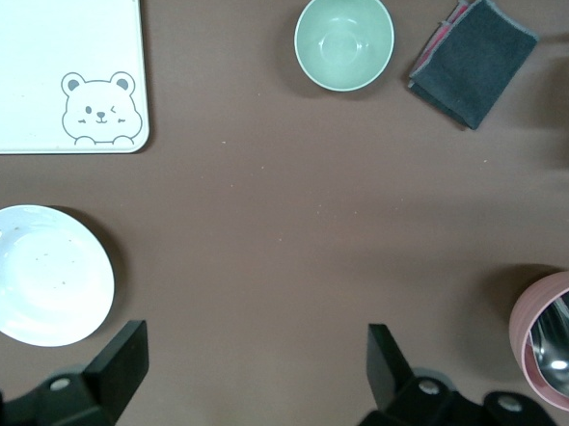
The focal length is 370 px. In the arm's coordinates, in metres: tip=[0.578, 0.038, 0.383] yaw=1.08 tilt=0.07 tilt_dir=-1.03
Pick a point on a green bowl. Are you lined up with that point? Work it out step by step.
Green bowl: at (345, 28)
Going straight down, the gripper lands at: (284, 190)
Offset right in the picture ~ 0.083 m
Offset up in the picture ~ 0.217 m
Picture right, in the arm's axes = (cos(yaw), sin(yaw)) = (cos(1.08), sin(1.08)) = (0.471, 0.882)
Picture up, in the arm's axes = (-sin(yaw), cos(yaw)) = (-0.882, 0.471)
Move = offset right * picture right + offset up * picture up = 0.083 * (0.471, 0.882) + 0.217 * (-0.882, 0.471) = (-0.152, 0.175) m
Target = tip + move = (0.578, 0.038) + (-0.152, 0.175) = (0.426, 0.213) m
Distance to move = sqrt((-0.152)**2 + 0.175**2) = 0.232 m
Lined up (within 0.02 m)? 0.232 >= 0.02, so no
